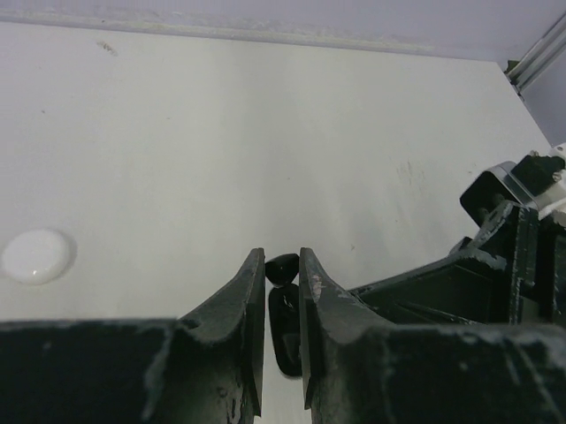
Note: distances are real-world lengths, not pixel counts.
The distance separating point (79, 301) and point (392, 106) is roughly 18.1 inches.
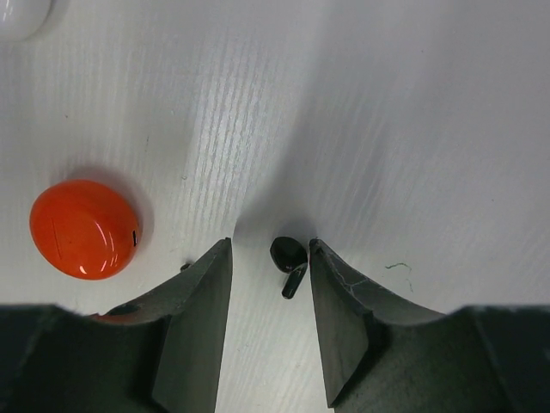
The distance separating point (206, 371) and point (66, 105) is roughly 5.0 inches.
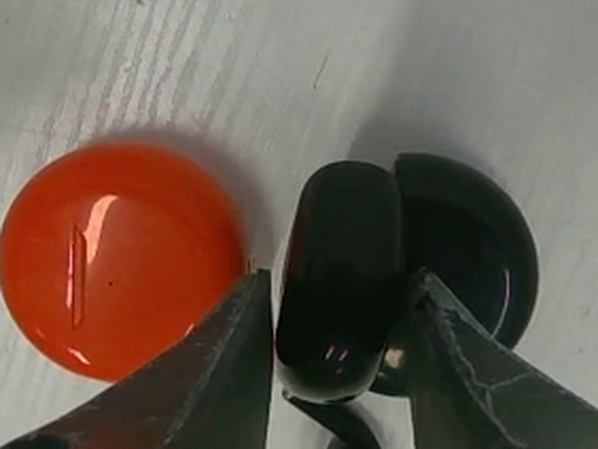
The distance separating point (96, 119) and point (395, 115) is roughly 2.4 inches.
